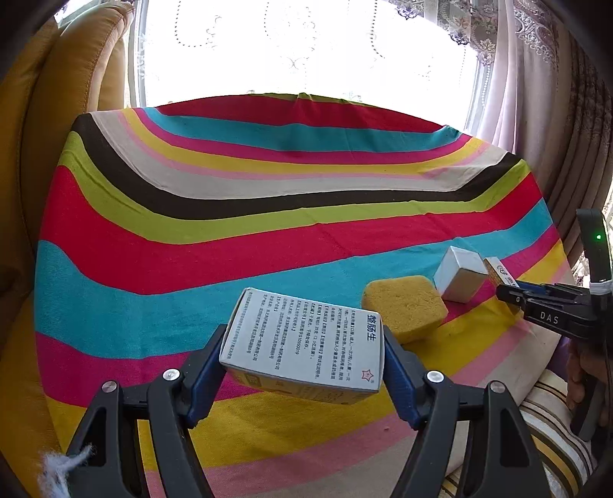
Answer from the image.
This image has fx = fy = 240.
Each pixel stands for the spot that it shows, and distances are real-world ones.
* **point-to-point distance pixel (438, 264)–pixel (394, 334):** 14.8 centimeters.
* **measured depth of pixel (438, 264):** 24.7 centimeters.
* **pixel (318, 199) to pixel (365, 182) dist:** 13.0 centimeters.
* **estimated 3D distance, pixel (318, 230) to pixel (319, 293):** 9.6 centimeters.
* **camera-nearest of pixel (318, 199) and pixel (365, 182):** Pixel (318, 199).
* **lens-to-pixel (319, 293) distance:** 20.5 centimeters.
